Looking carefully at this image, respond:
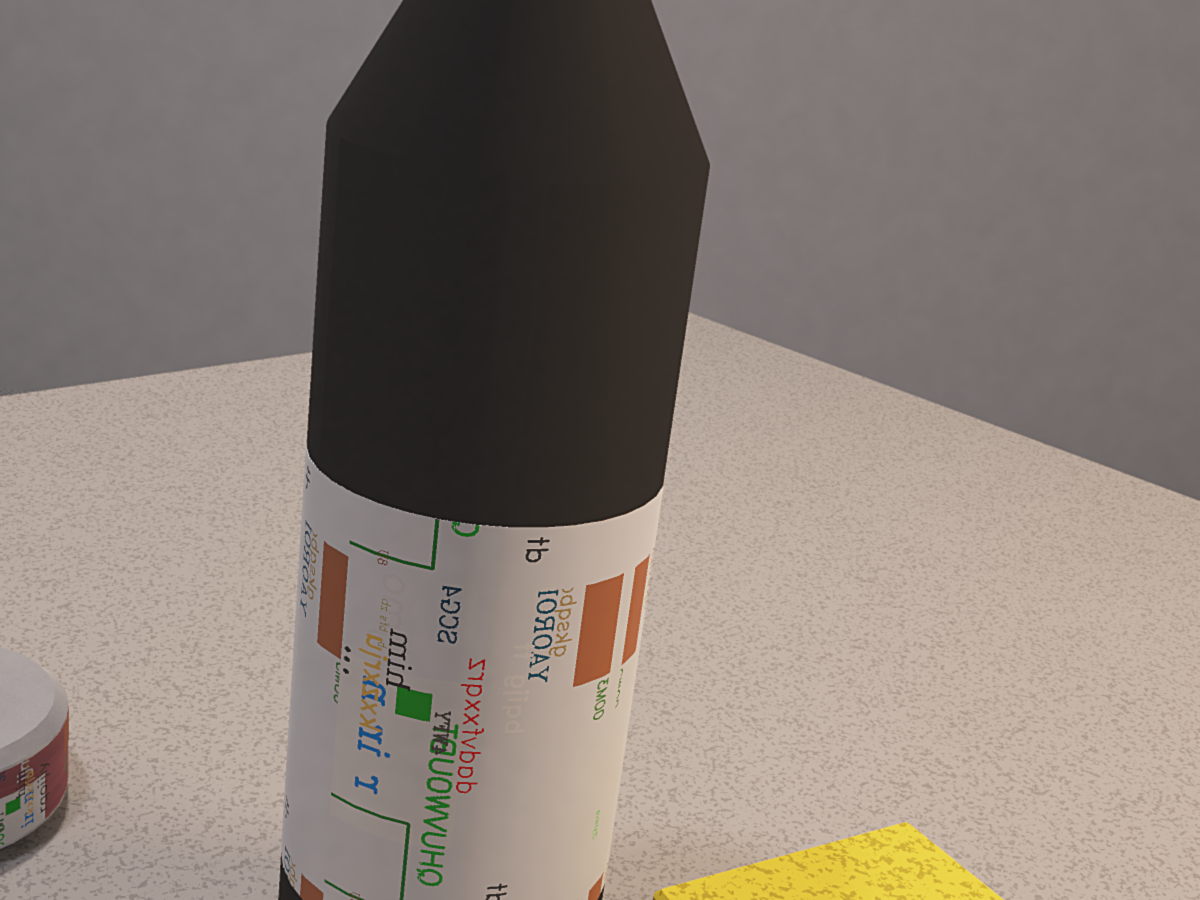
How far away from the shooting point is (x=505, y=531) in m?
0.348

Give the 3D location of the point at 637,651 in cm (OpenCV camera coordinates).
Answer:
(0.9, 5.1, 39.6)

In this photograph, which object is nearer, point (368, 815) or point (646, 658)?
point (368, 815)

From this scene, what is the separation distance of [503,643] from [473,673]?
10mm

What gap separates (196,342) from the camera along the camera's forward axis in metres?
2.939

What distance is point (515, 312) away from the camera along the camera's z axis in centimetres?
33.1

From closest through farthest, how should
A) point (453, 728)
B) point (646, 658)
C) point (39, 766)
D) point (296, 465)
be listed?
1. point (453, 728)
2. point (39, 766)
3. point (646, 658)
4. point (296, 465)

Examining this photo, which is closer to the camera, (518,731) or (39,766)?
(518,731)

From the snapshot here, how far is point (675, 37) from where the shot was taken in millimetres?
2775

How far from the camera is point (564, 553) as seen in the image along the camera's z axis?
35.5cm

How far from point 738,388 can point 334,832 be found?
2.088ft

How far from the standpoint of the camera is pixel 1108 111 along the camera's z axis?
2.847m

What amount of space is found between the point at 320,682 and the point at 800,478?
50.5 centimetres

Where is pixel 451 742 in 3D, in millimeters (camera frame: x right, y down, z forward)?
(-34, 68, 366)

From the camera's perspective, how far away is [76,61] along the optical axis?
108.42 inches

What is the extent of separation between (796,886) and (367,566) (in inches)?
6.65

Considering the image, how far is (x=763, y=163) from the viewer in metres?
2.858

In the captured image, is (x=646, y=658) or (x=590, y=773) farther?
(x=646, y=658)

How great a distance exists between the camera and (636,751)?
0.565 meters

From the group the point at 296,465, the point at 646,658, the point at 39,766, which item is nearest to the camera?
the point at 39,766

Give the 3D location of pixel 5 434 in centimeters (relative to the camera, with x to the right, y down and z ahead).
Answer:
(-29.1, -0.8, 77.0)

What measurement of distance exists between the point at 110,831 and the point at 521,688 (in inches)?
7.40

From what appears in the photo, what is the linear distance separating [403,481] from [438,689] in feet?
0.166
